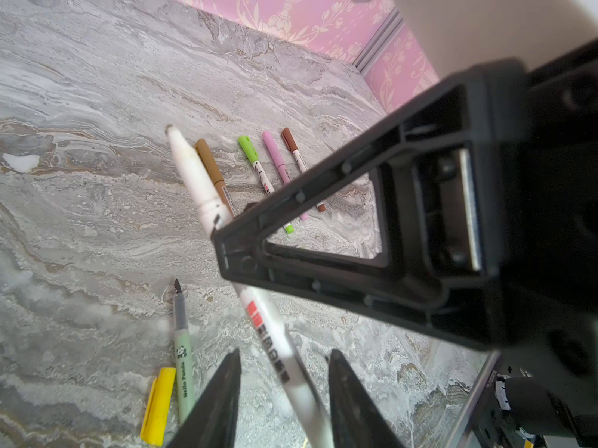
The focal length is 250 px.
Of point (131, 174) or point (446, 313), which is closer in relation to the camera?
point (446, 313)

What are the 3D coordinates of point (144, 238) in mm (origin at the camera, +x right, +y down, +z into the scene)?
(-140, 12, 219)

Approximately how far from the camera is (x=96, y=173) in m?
0.221

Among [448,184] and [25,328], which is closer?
[448,184]

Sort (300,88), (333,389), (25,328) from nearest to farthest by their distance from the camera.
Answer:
(333,389), (25,328), (300,88)

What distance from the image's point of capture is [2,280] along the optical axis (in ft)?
0.519

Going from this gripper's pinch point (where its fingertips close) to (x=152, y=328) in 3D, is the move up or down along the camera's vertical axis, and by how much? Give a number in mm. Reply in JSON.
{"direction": "down", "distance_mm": 28}

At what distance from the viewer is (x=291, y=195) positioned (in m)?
0.076

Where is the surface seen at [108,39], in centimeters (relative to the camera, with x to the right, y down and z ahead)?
(-23.8, -21.5, 29.6)

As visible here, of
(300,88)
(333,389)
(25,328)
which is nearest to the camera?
(333,389)

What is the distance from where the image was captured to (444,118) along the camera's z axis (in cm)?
6.2

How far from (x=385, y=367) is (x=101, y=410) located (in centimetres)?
27.6

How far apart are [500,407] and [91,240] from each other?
1.756 ft

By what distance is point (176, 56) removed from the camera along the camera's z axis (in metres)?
0.350

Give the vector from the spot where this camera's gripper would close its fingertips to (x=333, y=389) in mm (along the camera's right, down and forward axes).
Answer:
(18, 2, -9)

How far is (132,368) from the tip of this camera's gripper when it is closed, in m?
0.149

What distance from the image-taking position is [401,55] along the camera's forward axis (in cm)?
72.0

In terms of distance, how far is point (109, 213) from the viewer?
21.3 cm

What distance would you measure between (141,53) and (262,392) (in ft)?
1.306

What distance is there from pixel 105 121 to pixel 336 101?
0.456m

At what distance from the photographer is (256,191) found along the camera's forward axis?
1.044 ft

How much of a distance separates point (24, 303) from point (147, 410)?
0.107 m

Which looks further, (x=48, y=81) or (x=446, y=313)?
(x=48, y=81)

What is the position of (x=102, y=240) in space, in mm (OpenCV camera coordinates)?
(-164, 13, 201)

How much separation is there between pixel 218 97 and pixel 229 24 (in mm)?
218

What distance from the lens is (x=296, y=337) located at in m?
0.260

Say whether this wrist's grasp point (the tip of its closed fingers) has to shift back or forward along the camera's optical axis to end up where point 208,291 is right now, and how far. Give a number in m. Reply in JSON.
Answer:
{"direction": "forward", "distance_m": 0.136}
